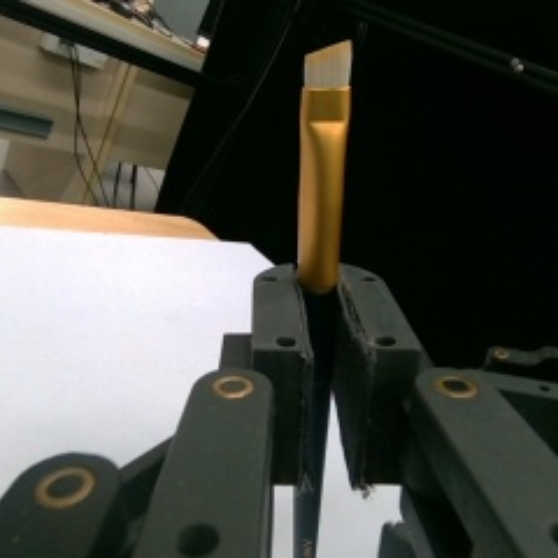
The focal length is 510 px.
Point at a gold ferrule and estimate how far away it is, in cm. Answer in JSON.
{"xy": [326, 103], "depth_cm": 9.0}
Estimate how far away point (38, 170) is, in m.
1.784
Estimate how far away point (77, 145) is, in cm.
153.0
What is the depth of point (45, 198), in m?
1.761
